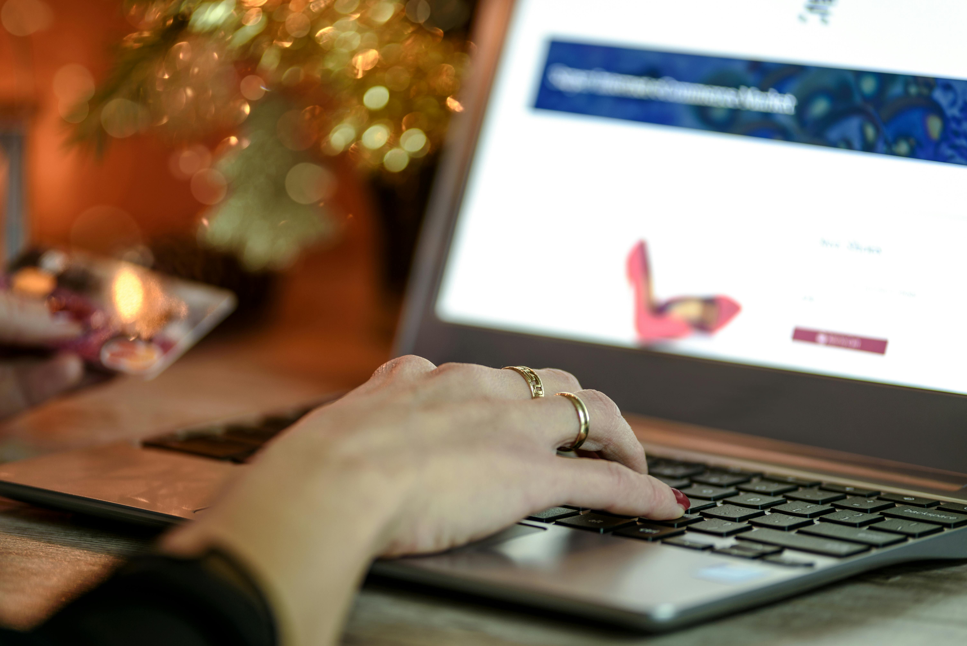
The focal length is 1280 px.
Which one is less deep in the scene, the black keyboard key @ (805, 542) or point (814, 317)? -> In this photo, of the black keyboard key @ (805, 542) and point (814, 317), the one closer to the camera is the black keyboard key @ (805, 542).
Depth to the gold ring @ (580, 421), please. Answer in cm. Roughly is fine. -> In this image, the depth of the gold ring @ (580, 421) is roughly 46 cm.
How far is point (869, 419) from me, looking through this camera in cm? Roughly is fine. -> The depth of point (869, 419) is 56 cm.
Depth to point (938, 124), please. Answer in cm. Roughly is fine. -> Point (938, 124) has a depth from the camera of 56 cm.
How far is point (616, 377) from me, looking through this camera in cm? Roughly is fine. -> The camera sees point (616, 377) at a depth of 61 cm.
